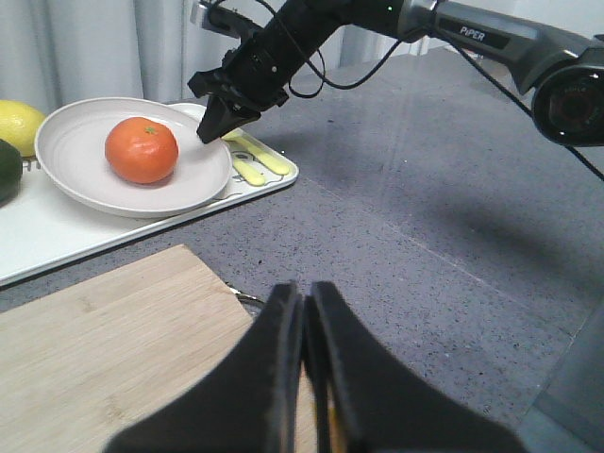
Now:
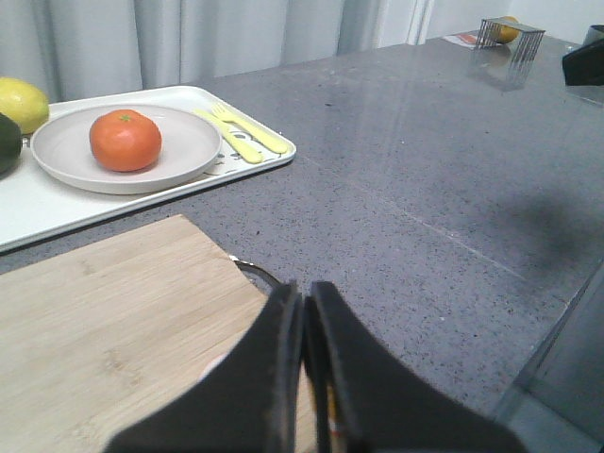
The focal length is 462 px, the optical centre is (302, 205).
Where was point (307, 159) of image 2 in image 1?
[309, 180]
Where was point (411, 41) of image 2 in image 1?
[414, 52]
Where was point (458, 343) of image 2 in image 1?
[463, 382]
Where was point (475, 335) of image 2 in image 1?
[480, 373]
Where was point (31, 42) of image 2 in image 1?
[31, 62]
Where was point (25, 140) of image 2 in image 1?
[25, 163]
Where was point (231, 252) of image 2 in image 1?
[233, 283]
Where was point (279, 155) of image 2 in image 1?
[281, 177]
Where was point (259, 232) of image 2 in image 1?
[261, 261]
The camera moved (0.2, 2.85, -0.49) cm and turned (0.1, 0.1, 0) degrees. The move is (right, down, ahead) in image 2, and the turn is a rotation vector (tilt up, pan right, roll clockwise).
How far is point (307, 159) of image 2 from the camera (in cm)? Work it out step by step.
In image 1: (309, 180)
Lens distortion: small
Without the rotation = (309, 180) rotated by (-0.1, -0.1, 0) degrees = (308, 181)
Disparity in y = 181 − 159 = 22 px
Pixels from centre = 181 − 205 = -24 px
Depth = (focal length × move down − pixels from centre × move ahead) ÷ disparity = (462 × 2.85 − (-24) × (-0.49)) ÷ 22 = (1316.7 − 11.76) ÷ 22 = 1304.94 ÷ 22 = 59.3 cm
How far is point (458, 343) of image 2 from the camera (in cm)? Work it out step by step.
In image 1: (463, 382)
Lens distortion: small
Without the rotation = (463, 382) rotated by (-0.1, -0.1, 0) degrees = (462, 383)
Disparity in y = 383 − 343 = 40 px
Pixels from centre = 383 − 205 = 178 px
Depth = (focal length × move down − pixels from centre × move ahead) ÷ disparity = (462 × 2.85 − 178 × (-0.49)) ÷ 40 = (1316.7 − (-87.22)) ÷ 40 = 1403.92 ÷ 40 = 35.1 cm
